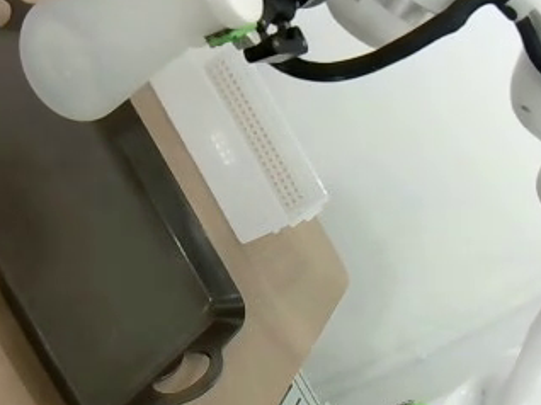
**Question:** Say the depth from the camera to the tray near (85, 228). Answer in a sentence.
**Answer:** From where the picture was taken, the tray near (85, 228) is about 0.513 meters away.

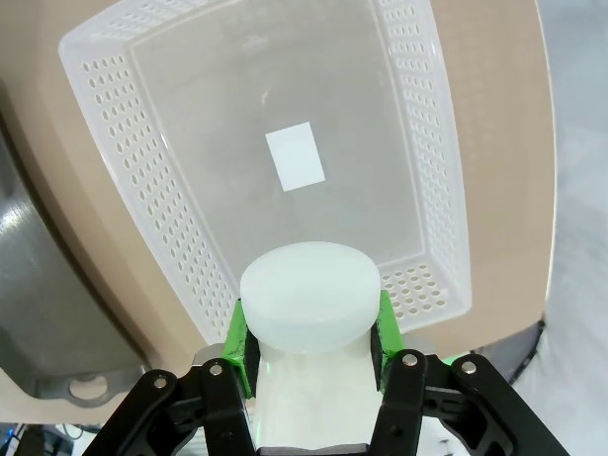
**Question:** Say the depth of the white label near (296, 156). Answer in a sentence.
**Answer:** From where the picture was taken, the white label near (296, 156) is about 0.282 meters away.

